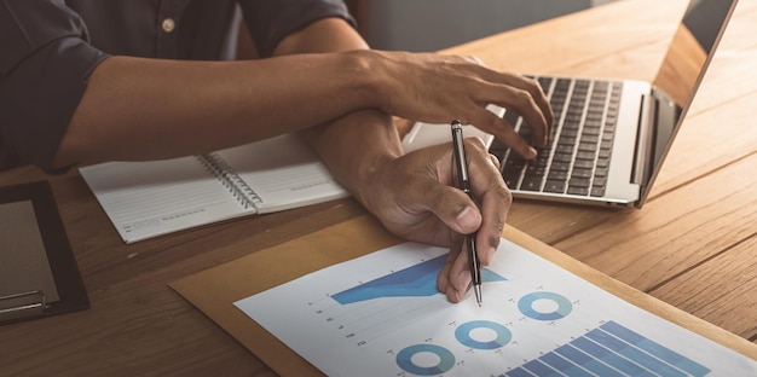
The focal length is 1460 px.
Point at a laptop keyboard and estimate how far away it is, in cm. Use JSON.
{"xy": [567, 140], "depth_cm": 118.7}
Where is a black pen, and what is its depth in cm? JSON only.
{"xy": [467, 190], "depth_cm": 100.9}
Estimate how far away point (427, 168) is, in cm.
103.6
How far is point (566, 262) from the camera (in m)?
1.01
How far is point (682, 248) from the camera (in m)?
1.04
